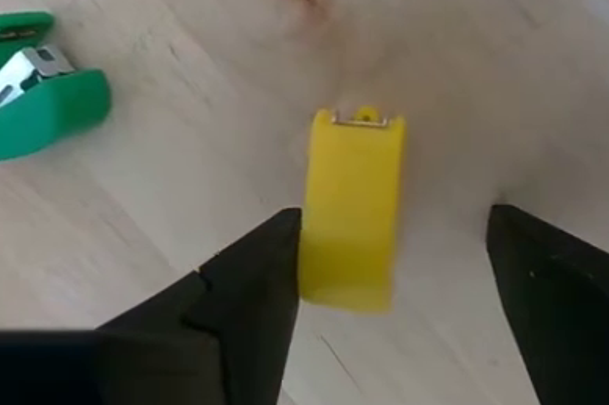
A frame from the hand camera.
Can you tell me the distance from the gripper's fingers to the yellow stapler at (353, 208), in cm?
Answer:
Around 2.2 centimetres to the yellow stapler at (353, 208).
